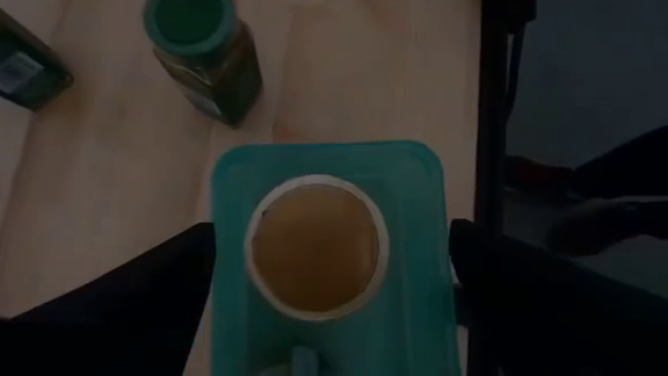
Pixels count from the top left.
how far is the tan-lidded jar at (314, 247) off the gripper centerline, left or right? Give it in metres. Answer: 0.004 metres left.
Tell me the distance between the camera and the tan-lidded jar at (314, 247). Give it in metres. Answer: Roughly 0.160 metres.
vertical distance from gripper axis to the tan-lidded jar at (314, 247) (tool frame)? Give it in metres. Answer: 0.030 metres down.
